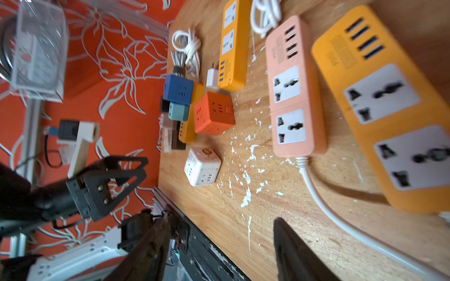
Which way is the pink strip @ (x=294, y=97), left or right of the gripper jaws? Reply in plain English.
To bring the tool in line with the pink strip @ (x=294, y=97), nudge it right.
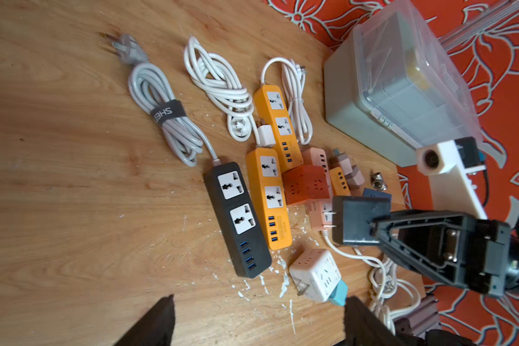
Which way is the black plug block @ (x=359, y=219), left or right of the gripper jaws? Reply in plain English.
To bring the tool in line with the black plug block @ (x=359, y=219), nudge it right.
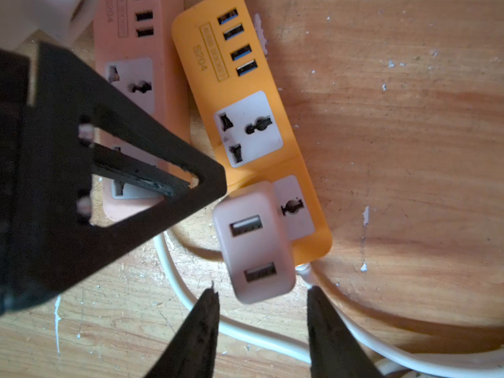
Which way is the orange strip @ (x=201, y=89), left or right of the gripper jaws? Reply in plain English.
To bring the tool in line with the orange strip @ (x=201, y=89), nudge it left.
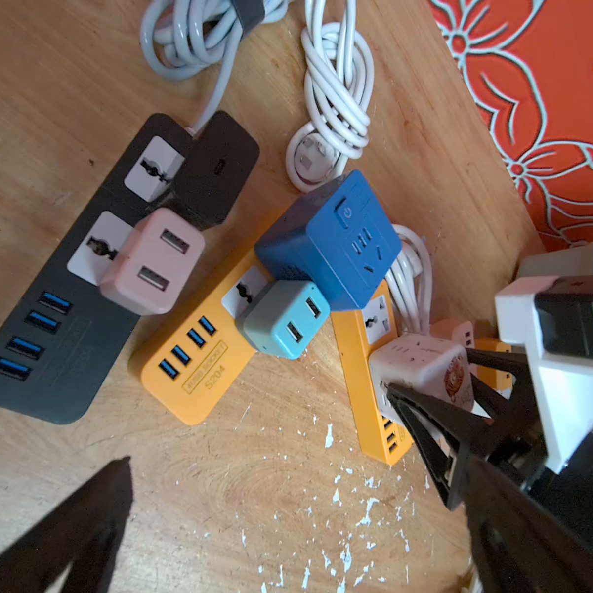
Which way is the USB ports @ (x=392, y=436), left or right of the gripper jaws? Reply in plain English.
To bring the tool in line with the USB ports @ (x=392, y=436), nudge it right.
